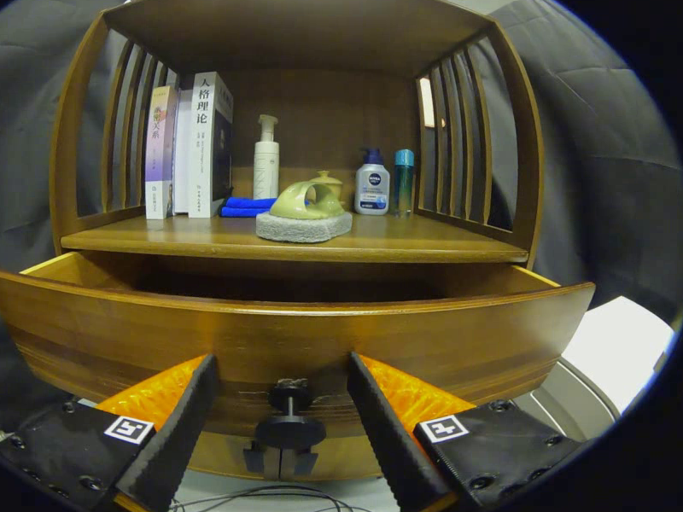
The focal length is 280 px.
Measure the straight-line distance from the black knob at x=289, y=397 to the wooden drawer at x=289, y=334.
1.6 inches
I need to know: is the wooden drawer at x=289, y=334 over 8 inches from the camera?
No
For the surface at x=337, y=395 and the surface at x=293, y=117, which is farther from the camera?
The surface at x=293, y=117
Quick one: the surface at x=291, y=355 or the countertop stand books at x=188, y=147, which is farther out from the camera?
The countertop stand books at x=188, y=147
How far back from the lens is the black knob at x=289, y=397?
5.1 inches
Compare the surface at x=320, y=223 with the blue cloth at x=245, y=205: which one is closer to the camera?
The surface at x=320, y=223
